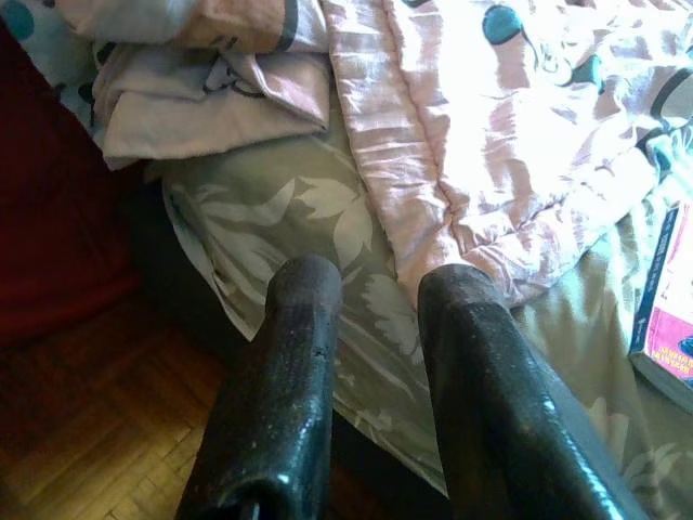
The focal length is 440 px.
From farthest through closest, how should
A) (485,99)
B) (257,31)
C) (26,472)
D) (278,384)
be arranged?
(26,472) → (485,99) → (257,31) → (278,384)

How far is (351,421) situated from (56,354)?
1.437ft

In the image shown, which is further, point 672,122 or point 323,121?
point 672,122

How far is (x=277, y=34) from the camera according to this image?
29.9cm

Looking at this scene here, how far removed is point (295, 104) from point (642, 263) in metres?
0.286

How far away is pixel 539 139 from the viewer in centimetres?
35.5

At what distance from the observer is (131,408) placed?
575 mm

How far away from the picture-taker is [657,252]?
337mm

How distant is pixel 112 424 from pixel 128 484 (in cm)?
8.0

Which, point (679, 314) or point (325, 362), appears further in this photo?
point (679, 314)

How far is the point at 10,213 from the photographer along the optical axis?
1.557 feet

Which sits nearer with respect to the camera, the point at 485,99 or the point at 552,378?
the point at 552,378

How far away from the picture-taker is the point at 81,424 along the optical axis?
55.3 cm

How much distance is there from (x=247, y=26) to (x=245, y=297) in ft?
0.776

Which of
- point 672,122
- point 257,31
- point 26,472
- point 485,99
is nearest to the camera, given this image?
point 257,31

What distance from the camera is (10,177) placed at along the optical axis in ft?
1.483

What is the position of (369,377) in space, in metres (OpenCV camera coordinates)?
(0.020, 0.104, 0.392)

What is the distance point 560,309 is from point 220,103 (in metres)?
0.283

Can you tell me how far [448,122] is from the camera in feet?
1.043

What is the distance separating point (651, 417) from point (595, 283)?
0.299ft

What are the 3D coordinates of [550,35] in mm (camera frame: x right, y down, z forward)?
(210, -235, 440)

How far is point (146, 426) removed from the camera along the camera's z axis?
567 millimetres

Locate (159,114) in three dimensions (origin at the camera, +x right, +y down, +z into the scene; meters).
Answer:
(-0.137, -0.108, 0.313)
